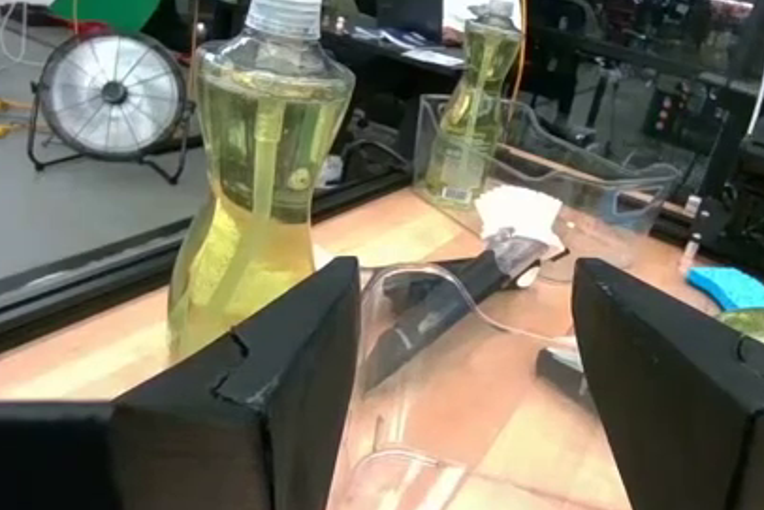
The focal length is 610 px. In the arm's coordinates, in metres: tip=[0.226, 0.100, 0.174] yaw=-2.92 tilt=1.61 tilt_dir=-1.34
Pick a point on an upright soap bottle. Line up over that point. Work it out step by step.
Upright soap bottle: pixel (260, 159)
Where the gripper would land: below the image
Error right in the image ≈ -0.067 m
Error up in the image ≈ 0.133 m
Image right, in the arm's axes = (cos(yaw), sin(yaw)) = (cos(-2.92), sin(-2.92)) = (-0.976, -0.220)
Image up, in the arm's axes = (-sin(yaw), cos(yaw)) = (0.220, -0.976)
Move = error right × image right + error up × image up = -0.067 × (-0.976, -0.220) + 0.133 × (0.220, -0.976) = (0.095, -0.115) m
Goal = tip + move = (0.226, 0.100) + (0.095, -0.115) = (0.321, -0.015) m
Distance to move = √(0.095² + (-0.115)²) = 0.149 m
Lined up before moving (within 0.02 m)? 0.149 ≥ 0.02, so no
